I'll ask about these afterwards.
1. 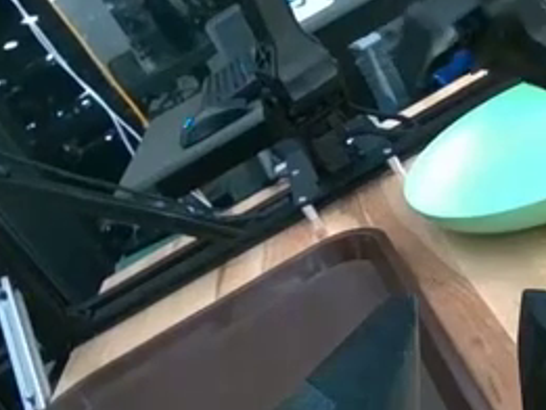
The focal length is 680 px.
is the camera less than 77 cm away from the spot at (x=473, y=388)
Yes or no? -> yes
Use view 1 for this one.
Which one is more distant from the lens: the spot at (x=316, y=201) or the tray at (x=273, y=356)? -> the spot at (x=316, y=201)
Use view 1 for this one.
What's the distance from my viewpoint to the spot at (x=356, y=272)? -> 57.8 cm
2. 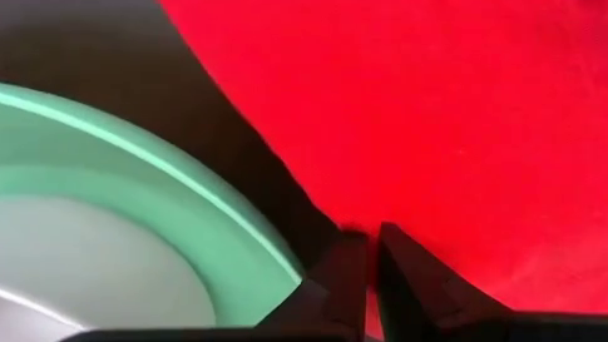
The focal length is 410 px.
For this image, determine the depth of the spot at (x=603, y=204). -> 11.8 cm
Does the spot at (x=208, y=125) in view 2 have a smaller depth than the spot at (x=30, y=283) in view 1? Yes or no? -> yes
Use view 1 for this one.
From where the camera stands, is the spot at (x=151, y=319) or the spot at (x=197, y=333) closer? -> the spot at (x=197, y=333)
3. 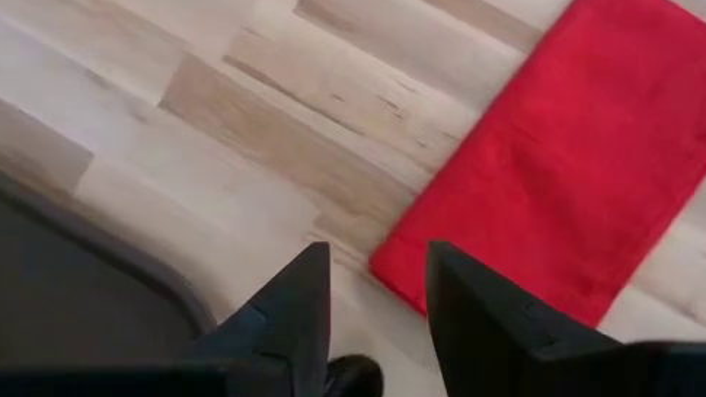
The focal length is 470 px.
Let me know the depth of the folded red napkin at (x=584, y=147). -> 26.5 cm
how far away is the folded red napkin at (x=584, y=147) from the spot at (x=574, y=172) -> 1.5 cm
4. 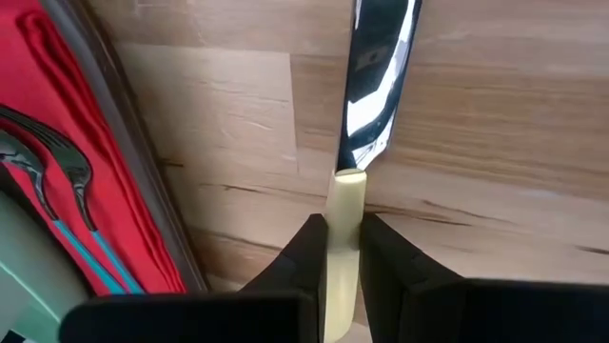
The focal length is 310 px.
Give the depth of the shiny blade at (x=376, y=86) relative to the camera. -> 8.6 cm
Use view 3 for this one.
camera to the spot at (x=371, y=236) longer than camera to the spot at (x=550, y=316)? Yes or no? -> yes
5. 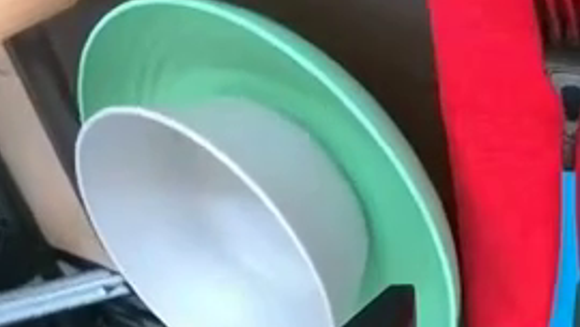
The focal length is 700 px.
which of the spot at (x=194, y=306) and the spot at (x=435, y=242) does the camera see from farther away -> the spot at (x=194, y=306)
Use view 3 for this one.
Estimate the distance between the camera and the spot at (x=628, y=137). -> 26.4 cm
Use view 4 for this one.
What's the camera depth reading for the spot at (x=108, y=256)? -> 18.2 cm
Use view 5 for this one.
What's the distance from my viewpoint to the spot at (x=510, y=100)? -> 26.8 cm
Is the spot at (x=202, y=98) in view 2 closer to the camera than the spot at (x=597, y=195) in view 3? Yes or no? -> yes
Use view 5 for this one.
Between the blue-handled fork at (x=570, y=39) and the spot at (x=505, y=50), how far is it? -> 2.8 cm
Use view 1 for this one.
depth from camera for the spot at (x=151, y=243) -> 103.0 cm
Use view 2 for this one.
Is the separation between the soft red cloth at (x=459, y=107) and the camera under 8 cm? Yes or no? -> no
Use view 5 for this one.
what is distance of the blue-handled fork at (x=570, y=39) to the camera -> 23.7 cm
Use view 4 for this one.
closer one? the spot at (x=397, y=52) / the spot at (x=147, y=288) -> the spot at (x=397, y=52)
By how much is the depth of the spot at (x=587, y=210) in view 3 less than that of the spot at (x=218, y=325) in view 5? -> 15.3 cm
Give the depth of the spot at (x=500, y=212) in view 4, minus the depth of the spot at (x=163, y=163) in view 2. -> -3.0 cm
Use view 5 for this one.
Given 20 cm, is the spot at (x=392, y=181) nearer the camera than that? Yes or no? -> no
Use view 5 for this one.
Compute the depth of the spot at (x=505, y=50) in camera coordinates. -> 26.0 cm
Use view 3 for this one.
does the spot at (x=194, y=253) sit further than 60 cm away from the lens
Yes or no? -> no
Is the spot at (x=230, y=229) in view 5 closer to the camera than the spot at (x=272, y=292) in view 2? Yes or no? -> no
